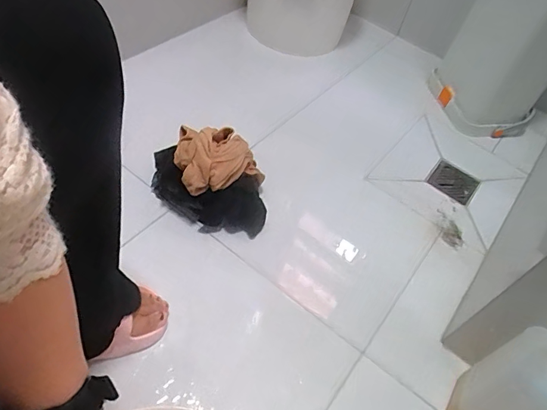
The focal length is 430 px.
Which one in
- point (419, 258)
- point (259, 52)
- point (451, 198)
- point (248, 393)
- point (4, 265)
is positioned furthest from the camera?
point (259, 52)

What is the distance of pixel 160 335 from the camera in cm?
61.1

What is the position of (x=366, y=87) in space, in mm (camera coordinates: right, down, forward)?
(238, -302, 1097)

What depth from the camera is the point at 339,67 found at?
1.090 meters

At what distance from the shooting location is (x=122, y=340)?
1.880 feet

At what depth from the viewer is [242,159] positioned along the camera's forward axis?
0.714 metres

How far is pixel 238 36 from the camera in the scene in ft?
3.775

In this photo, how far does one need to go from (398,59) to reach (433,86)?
0.443 ft

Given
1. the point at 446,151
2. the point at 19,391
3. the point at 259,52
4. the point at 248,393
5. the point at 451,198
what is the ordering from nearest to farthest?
the point at 19,391 < the point at 248,393 < the point at 451,198 < the point at 446,151 < the point at 259,52

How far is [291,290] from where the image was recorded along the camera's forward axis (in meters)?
0.771

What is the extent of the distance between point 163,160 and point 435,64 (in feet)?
2.620

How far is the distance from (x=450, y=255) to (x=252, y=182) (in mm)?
392

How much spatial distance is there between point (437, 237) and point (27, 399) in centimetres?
71.8

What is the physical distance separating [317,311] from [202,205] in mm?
268

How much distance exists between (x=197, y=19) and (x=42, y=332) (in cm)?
106.2

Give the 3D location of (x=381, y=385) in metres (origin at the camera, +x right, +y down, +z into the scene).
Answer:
(0.158, 0.266, 0.629)

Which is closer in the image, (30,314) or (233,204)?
(30,314)

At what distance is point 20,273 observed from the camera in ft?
0.897

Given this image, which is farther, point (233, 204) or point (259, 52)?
point (259, 52)

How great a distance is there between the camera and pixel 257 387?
1.934 ft

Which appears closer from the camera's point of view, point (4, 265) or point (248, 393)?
point (4, 265)

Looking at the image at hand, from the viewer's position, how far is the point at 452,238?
81.7 cm

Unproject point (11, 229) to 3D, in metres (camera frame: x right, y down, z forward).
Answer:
(-0.159, 0.015, 0.260)
